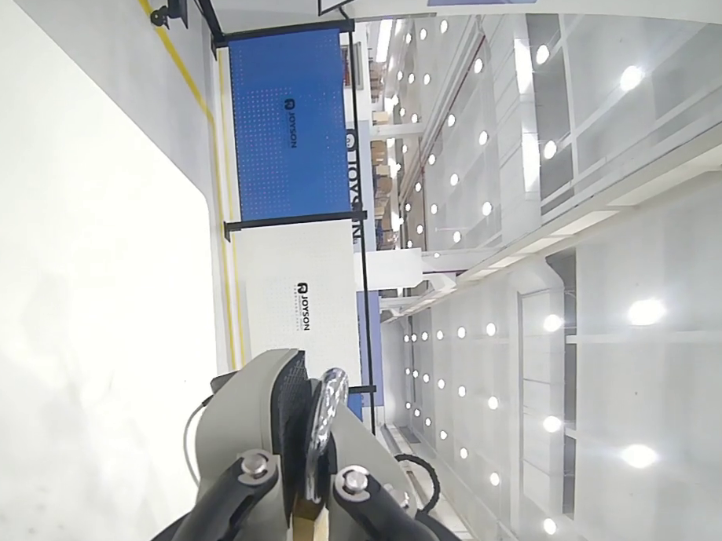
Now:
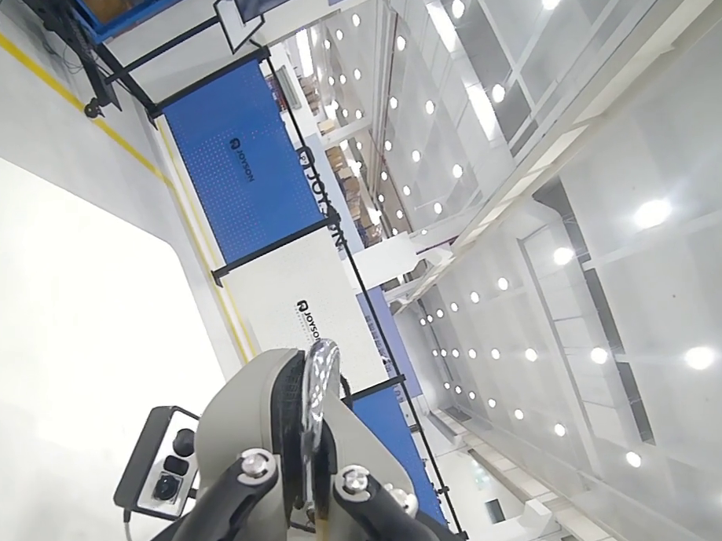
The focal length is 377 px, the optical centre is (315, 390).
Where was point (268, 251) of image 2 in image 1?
[286, 223]
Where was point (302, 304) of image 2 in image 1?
[303, 286]
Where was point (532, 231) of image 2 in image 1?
[533, 290]
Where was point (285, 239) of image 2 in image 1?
[306, 216]
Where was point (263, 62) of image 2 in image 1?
[344, 33]
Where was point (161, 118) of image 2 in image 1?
[224, 50]
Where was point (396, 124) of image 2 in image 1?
[446, 142]
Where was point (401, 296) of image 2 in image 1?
[395, 307]
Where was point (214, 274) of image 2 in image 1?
[226, 226]
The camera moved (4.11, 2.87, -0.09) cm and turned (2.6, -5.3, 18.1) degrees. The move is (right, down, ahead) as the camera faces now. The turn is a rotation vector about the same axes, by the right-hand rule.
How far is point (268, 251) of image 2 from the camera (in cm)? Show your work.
Same point in image 1: (286, 223)
Lens distortion: small
Without the rotation = (286, 223) rotated by (-2.6, 5.3, -18.1) degrees = (274, 255)
Shift in x = 274 - 268 = 6 px, too small to triangulate
Estimated depth ~ 330.6 cm
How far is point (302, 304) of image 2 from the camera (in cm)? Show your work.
Same point in image 1: (303, 286)
Lens distortion: small
Without the rotation = (303, 286) rotated by (-2.6, 5.3, -18.1) degrees = (309, 307)
Shift in x = 309 - 302 = 7 px, too small to triangulate
Estimated depth ~ 334.3 cm
